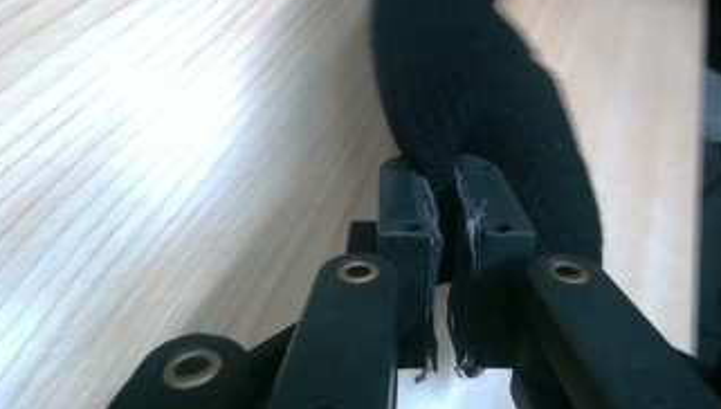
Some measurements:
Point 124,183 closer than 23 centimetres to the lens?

yes

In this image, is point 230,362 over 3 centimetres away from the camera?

yes

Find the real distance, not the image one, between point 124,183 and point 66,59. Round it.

5 centimetres

